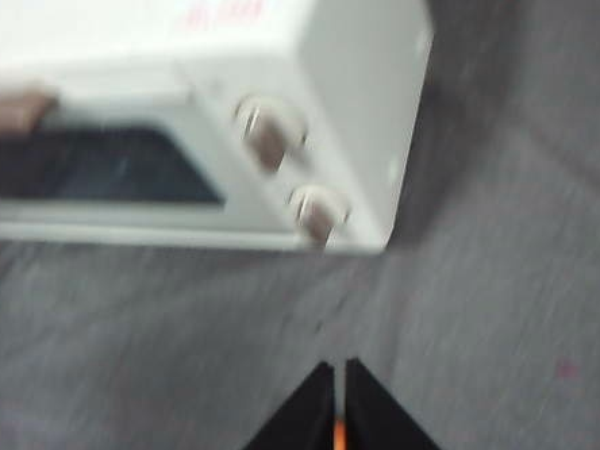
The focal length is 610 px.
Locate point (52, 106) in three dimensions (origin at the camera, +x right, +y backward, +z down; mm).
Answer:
(-126, -322, -61)

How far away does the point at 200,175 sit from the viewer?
0.369 m

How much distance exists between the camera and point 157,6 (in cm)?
30.3

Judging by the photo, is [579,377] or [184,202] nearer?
[579,377]

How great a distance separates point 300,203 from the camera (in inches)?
14.07

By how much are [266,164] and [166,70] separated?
6.3 cm

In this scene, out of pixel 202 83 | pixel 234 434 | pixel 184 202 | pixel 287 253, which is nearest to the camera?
pixel 202 83

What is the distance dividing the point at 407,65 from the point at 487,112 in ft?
0.287

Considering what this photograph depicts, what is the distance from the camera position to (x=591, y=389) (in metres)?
0.328

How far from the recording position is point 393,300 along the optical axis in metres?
0.398

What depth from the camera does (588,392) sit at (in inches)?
12.91

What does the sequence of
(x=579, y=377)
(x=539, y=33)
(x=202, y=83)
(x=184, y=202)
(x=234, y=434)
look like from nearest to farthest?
(x=202, y=83)
(x=579, y=377)
(x=234, y=434)
(x=184, y=202)
(x=539, y=33)

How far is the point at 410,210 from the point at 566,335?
0.454 ft

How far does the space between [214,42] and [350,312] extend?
0.205m

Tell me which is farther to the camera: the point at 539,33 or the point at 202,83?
the point at 539,33

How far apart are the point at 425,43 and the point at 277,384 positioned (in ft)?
0.898

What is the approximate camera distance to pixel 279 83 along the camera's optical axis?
10.94 inches

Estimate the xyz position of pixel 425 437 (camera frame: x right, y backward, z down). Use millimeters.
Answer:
(19, -89, 32)

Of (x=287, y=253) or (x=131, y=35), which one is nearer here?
(x=131, y=35)

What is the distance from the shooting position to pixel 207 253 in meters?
0.474

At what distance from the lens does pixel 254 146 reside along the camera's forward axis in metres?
0.297

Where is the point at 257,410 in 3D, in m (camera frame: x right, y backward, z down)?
(-0.027, -0.388, 0.118)

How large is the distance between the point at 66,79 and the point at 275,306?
199 millimetres
